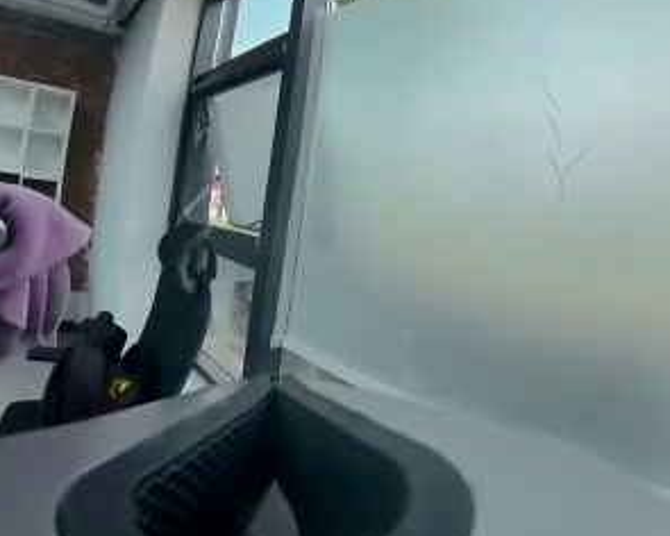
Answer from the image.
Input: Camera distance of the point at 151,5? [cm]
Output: about 160.1 cm
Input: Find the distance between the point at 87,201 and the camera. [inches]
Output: about 88.7 in
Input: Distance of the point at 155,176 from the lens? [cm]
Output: about 166.6 cm
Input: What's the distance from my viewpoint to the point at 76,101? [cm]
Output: about 199.9 cm
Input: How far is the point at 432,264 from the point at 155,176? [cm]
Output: about 152.5 cm
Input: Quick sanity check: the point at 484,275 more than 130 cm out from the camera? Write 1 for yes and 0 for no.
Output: 0
